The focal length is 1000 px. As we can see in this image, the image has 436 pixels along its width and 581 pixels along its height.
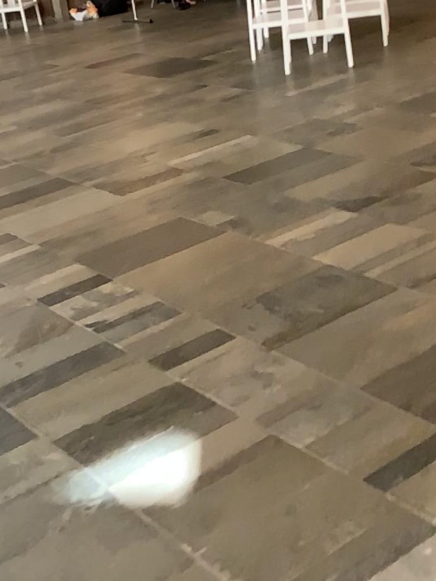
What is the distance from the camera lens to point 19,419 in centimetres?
302

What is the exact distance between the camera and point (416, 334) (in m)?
3.20

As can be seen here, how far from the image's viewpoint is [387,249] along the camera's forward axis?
386 cm

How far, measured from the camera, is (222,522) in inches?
96.5

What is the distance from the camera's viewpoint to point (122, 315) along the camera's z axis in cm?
362

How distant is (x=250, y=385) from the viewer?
3.04 metres

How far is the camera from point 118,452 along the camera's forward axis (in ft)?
9.16

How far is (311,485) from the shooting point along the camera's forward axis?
2542 mm

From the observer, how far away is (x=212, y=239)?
4.21 meters
